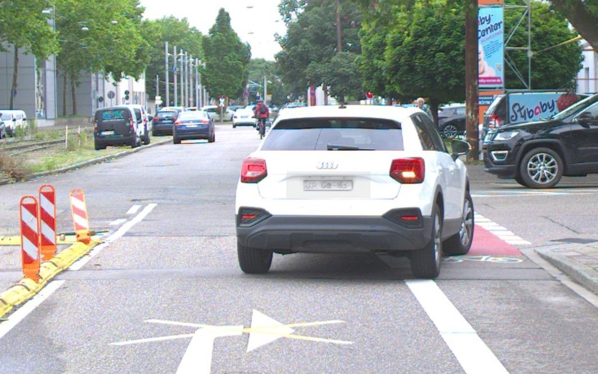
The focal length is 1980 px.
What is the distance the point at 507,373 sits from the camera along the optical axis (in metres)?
11.8

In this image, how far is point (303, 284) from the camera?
1717 centimetres

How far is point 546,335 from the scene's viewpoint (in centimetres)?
1375

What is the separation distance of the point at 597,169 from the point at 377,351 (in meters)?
20.4

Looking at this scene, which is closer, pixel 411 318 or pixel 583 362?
pixel 583 362

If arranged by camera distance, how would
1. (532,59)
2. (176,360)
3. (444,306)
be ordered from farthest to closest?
(532,59) → (444,306) → (176,360)

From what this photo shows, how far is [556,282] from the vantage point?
1755 centimetres

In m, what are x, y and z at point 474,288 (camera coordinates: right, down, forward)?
(1.50, 0.86, 17.02)

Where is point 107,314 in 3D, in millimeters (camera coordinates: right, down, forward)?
(-1449, 952, 14915)

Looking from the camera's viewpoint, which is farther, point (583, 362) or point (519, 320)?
point (519, 320)

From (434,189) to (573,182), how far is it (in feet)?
53.2

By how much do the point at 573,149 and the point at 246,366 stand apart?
21.3 meters

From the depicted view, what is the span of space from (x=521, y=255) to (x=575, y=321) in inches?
223

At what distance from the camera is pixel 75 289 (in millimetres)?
16852

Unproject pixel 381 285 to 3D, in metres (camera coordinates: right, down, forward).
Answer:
(0.70, 0.83, 16.84)

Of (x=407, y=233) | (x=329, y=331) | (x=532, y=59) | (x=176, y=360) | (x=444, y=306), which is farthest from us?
(x=532, y=59)

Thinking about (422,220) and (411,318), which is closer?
(411,318)

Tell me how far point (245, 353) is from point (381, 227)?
414cm

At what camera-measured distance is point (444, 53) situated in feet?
209

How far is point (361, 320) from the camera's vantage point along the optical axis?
14.6 metres

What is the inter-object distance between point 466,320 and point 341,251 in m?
2.31

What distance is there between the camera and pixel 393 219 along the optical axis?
16601 millimetres

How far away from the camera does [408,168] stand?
659 inches
